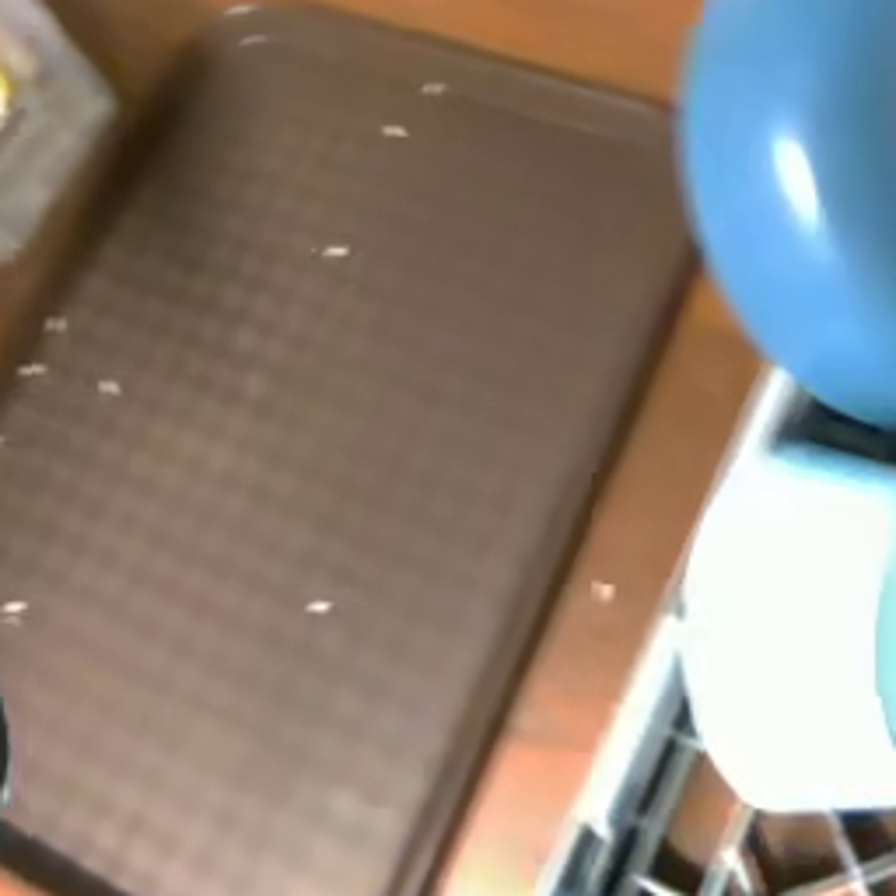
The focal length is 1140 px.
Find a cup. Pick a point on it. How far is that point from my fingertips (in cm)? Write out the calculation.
Where the fingertips would meet: at (577, 729), depth ≈ 9.5 cm
Cup: at (834, 617), depth ≈ 32.4 cm
Ahead = object depth − fingertip depth = 32.4 − 9.5 = 22.9 cm
Right of the fingertips ≈ 7.3 cm
Down from the fingertips ≈ 5.2 cm
Distance = √(ahead² + right² + down²) = √(22.9² + 7.3² + 5.2²) = 24.6 cm
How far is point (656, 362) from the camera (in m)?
0.495
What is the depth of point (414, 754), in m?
0.449
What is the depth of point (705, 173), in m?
0.362
